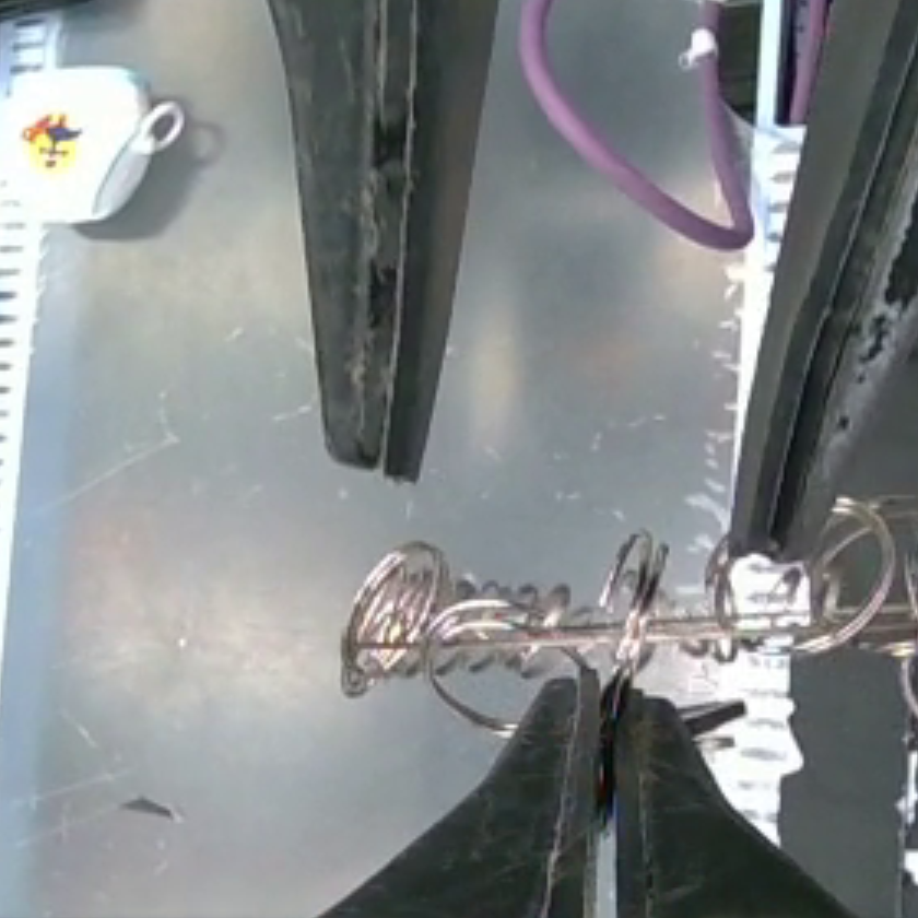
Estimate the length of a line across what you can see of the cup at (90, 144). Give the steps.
Real span ≈ 6.6 cm
Endpoints: (90, 67), (90, 224)
Span in the image = 224 - 67 = 157 px
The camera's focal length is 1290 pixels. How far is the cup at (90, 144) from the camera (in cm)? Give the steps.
Distance = focal length · real span / span in the image = 1290 · 6.6 / 157 = 54.2 cm
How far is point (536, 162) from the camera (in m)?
0.50
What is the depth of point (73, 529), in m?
0.56
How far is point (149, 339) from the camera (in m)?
0.56
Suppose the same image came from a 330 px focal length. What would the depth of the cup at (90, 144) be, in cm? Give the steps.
Distance = focal length · real span / span in the image = 330 · 6.6 / 157 = 13.9 cm
